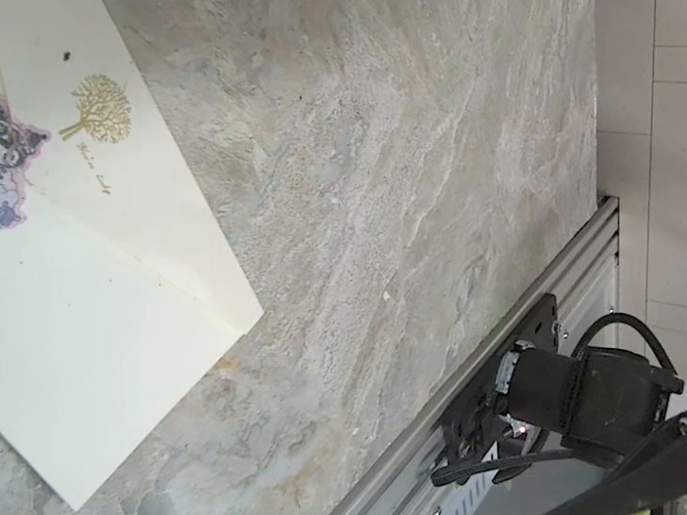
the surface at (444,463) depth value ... 50.3 cm.
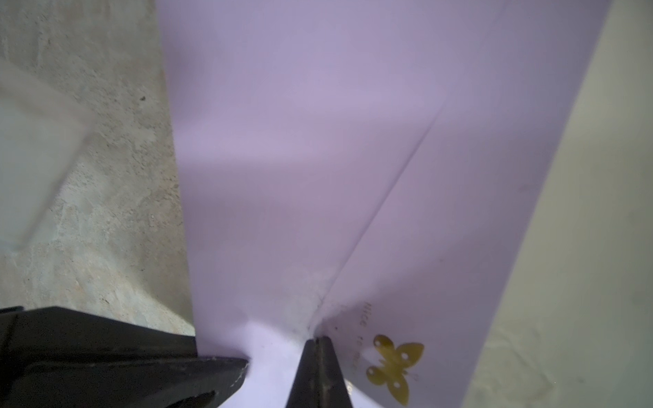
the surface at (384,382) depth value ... 8.6 cm.
